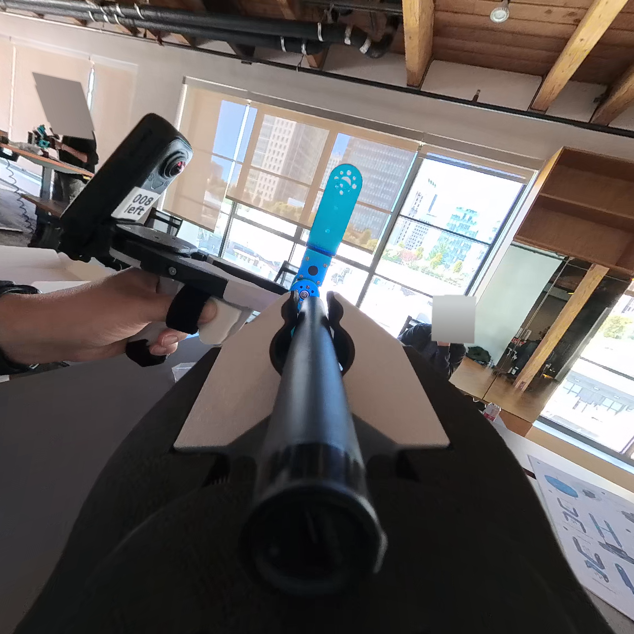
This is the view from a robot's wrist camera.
Operator: Is the point at <144, 110> at less than 3 m from the camera? (Y/N)
Robot: N
Operator: Guess how far the point at <268, 575> is from the lens.
Robot: 0.04 m
Operator: How distant is the point at <166, 34> from the point at <612, 209>?
Robot: 5.85 m
